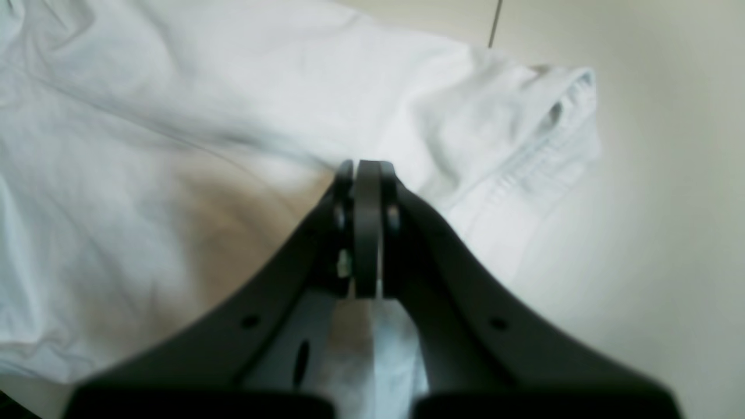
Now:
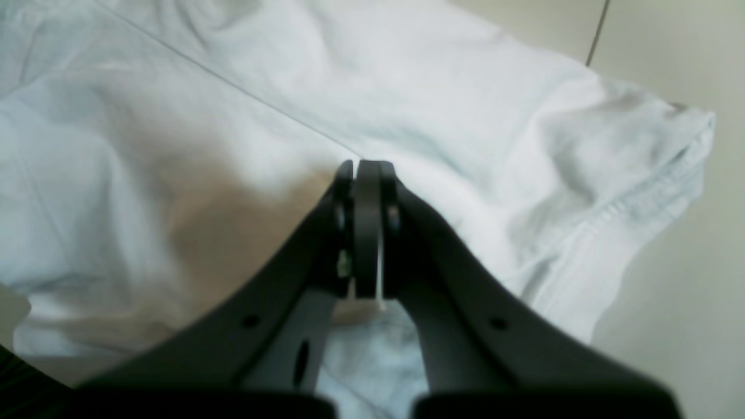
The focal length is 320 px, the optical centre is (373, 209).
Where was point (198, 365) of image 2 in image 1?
on the gripper
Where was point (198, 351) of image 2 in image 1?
on the gripper
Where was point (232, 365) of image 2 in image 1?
on the gripper
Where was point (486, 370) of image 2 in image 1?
on the gripper
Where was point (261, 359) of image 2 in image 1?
on the gripper
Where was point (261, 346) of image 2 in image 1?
on the gripper
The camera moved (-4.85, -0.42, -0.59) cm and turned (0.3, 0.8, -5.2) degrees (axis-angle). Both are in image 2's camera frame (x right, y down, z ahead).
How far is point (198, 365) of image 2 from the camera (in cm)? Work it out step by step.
Match in image 1: it moves with the camera, so can't triangulate
Depth ≈ 4.8 cm
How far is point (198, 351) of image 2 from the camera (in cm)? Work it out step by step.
Match in image 1: it moves with the camera, so can't triangulate
Depth ≈ 5.1 cm
